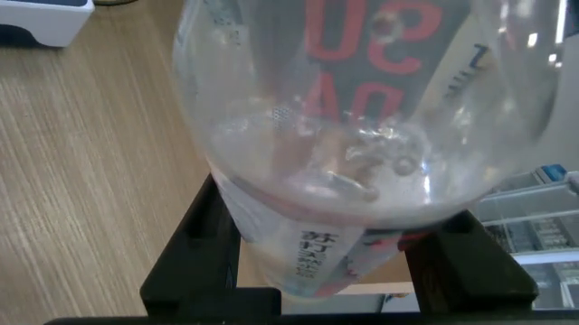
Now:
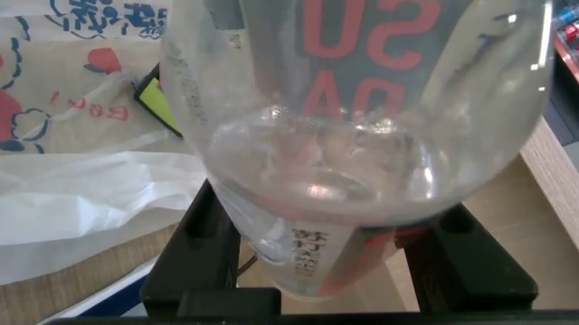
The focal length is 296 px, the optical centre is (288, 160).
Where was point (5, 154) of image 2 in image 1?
out of view
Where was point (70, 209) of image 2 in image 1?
out of view
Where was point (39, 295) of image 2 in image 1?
out of view
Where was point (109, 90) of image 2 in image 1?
out of view
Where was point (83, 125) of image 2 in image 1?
out of view
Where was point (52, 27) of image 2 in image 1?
out of view
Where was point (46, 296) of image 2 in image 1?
out of view
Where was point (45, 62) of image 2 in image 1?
out of view
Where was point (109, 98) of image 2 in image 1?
out of view
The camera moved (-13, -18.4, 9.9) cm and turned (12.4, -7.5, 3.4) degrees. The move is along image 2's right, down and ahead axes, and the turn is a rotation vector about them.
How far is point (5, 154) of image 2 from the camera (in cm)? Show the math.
Match in image 1: out of view, so can't triangulate
Depth by eye ≈ 17.8 cm
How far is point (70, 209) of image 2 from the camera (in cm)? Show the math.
Match in image 1: out of view, so can't triangulate
Depth by eye ≈ 14.5 cm
